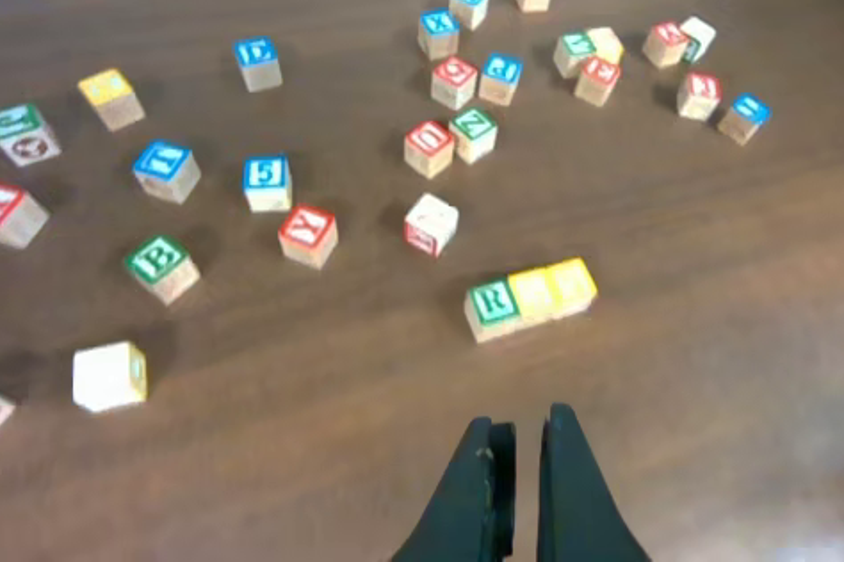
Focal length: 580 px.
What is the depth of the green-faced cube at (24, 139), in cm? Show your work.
Actual size ≈ 4.1 cm
Edge pixels: (14, 107), (32, 161)
Size in pixels = √((32 − 14)² + (161 − 107)²) = 57 px
Depth = focal length × actual size / size in pixels = 580 × 4.1 / 57 = 41.7 cm
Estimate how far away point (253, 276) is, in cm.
42.2
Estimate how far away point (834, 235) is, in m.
0.53
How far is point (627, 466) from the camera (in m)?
0.39
